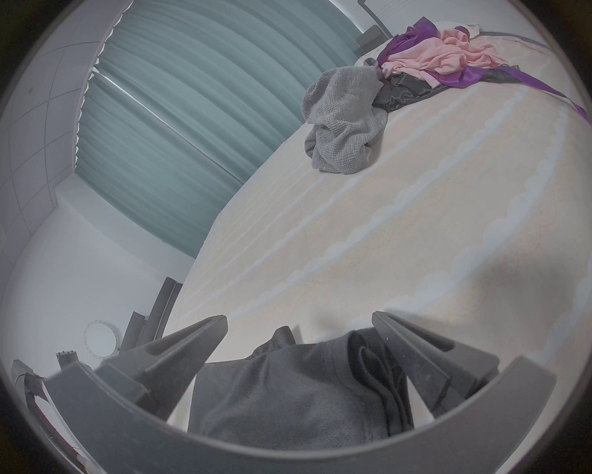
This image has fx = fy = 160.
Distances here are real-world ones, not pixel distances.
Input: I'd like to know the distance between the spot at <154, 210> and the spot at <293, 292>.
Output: 238.1 centimetres
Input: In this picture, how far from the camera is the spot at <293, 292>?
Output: 16.7 centimetres
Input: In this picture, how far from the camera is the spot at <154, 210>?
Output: 163.9 centimetres
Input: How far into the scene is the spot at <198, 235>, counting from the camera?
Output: 197.6 centimetres
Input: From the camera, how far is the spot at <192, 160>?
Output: 131.1 centimetres
